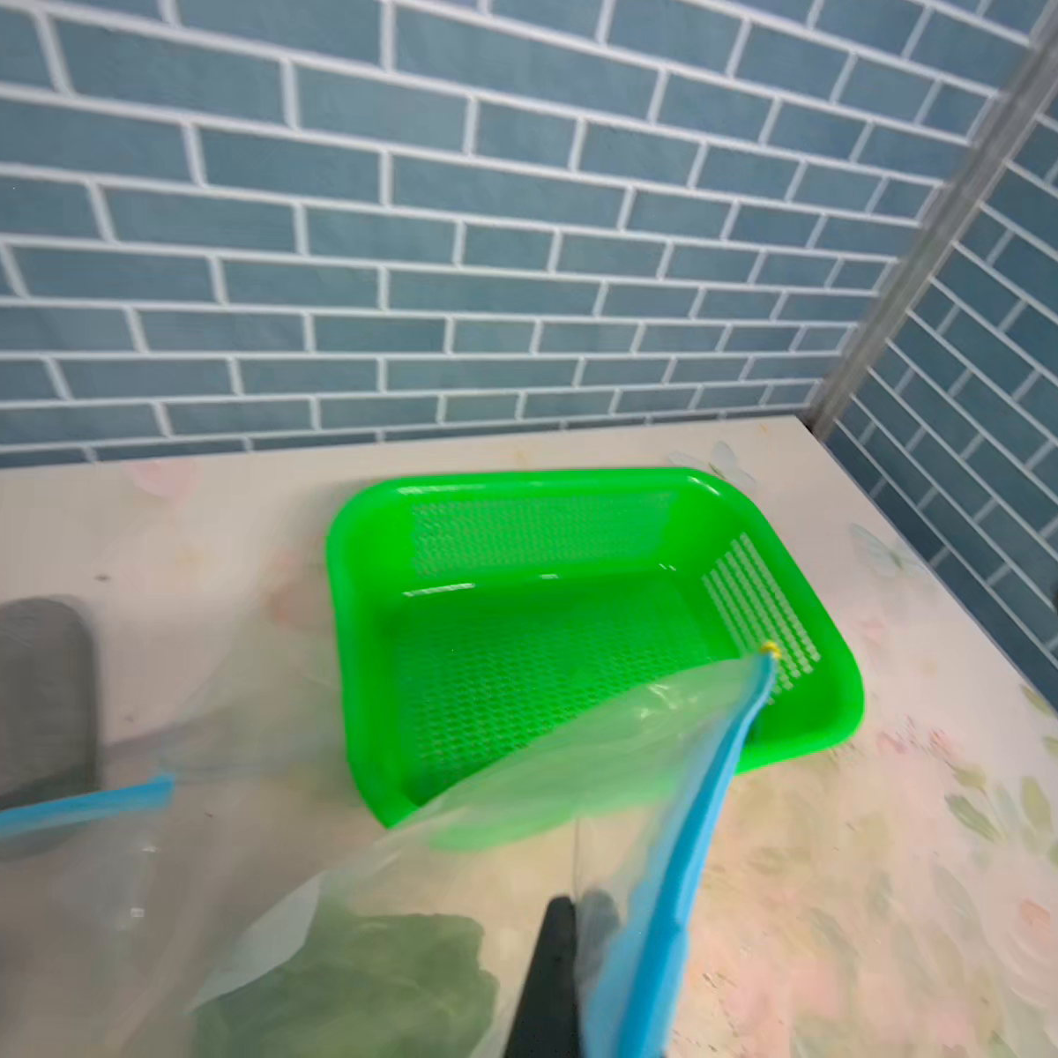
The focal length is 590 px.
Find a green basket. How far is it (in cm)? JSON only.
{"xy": [525, 592], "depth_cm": 53.9}
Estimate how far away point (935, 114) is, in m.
0.595
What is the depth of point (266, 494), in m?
0.544
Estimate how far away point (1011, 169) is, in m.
0.645
